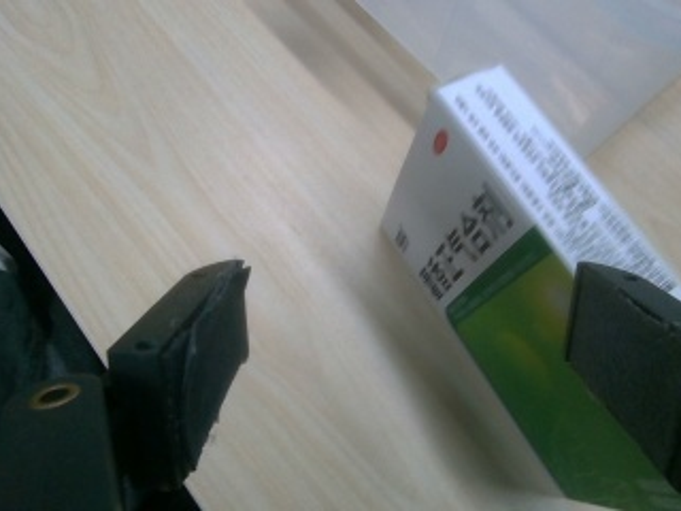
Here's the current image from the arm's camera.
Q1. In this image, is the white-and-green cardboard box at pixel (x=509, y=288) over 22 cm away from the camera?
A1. Nope.

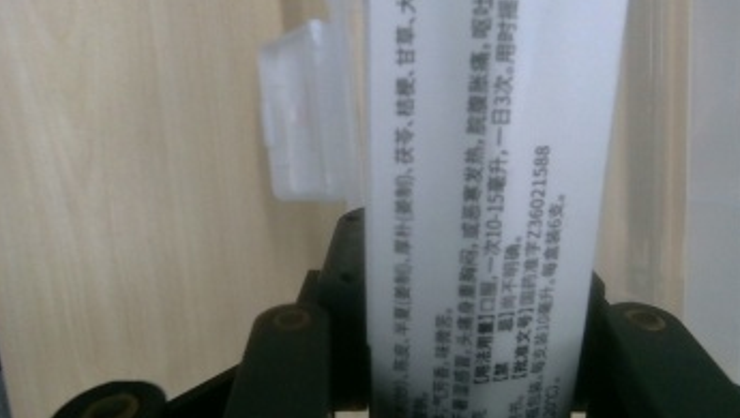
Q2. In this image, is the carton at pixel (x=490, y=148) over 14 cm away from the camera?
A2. Nope.

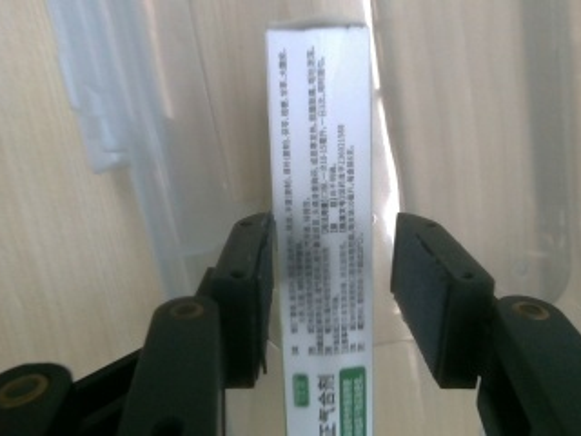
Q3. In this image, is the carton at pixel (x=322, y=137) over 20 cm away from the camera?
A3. Nope.

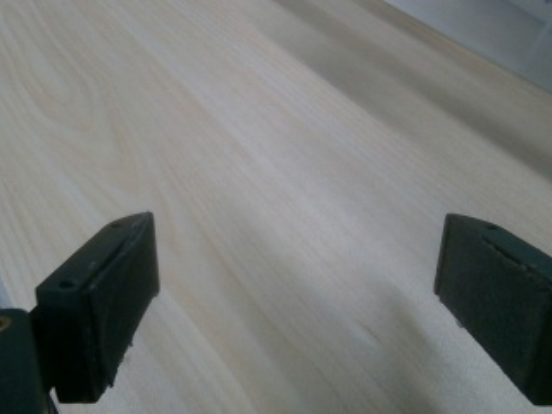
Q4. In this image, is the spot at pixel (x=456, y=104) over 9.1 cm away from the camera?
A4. Yep.

